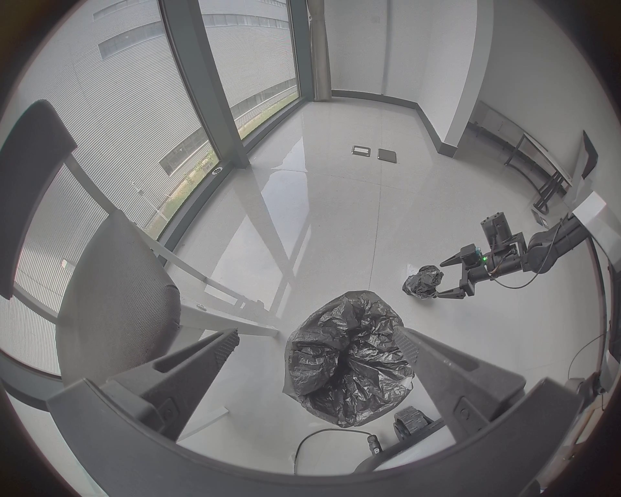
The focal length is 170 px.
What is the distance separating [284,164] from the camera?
93.1cm

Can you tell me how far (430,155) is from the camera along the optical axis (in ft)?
3.101

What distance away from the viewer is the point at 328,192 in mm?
783

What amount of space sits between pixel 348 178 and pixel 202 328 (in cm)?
87.6

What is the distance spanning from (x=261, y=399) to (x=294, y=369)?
1.036 feet

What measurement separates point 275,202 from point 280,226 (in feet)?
0.493

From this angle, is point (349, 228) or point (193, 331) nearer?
point (193, 331)

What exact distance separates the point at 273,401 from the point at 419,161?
4.668 ft

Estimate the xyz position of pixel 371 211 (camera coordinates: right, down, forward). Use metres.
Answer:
(0.274, -0.168, 0.711)

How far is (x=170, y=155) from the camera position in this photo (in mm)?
597

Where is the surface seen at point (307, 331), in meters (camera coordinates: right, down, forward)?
(-0.005, 0.148, 0.284)

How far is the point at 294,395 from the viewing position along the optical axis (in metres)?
0.232

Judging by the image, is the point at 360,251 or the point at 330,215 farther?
the point at 330,215

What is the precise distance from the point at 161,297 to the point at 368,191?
33.38 inches

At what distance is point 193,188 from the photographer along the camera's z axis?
78.8cm

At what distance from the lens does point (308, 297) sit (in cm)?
55.1

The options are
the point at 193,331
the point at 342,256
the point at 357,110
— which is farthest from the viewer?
the point at 357,110

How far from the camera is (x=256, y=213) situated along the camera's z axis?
0.750 m

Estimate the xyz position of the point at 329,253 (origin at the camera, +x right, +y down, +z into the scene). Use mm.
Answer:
(71, 14, 626)

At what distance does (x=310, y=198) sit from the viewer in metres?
0.769

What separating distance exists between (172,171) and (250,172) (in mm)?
434

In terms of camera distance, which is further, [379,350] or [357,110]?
[357,110]

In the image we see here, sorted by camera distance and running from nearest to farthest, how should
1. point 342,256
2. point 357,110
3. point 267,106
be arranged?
point 342,256, point 267,106, point 357,110
